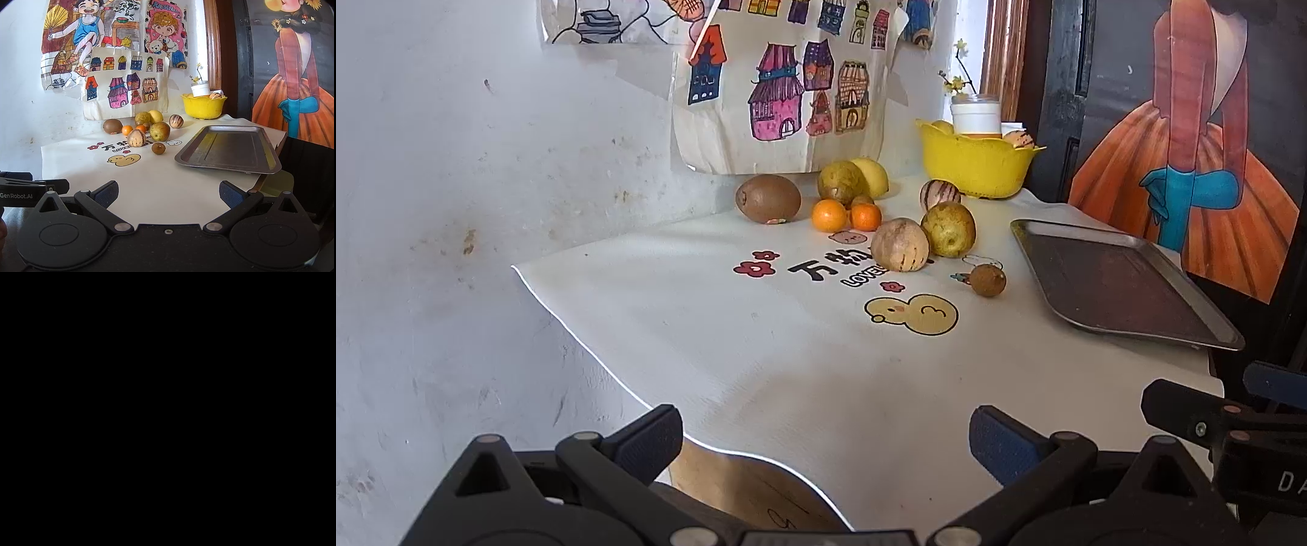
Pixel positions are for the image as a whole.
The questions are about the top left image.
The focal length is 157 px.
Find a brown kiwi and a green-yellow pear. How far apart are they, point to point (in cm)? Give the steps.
Brown kiwi: at (112, 126), depth: about 46.7 cm
Green-yellow pear: at (159, 131), depth: about 38.9 cm
Gap across the image: about 15.6 cm
Depth gap = 46.7 - 38.9 = 7.8 cm
Distance = sqrt(gap across the image^2 + depth gap^2) = sqrt(15.6^2 + 7.8^2) = 17.4 cm
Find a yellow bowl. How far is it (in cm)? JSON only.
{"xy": [203, 106], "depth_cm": 60.0}
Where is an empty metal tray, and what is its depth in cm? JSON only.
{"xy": [230, 149], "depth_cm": 35.1}
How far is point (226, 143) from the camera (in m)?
0.386
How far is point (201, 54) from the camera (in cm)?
70.7
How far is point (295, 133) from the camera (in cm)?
65.7
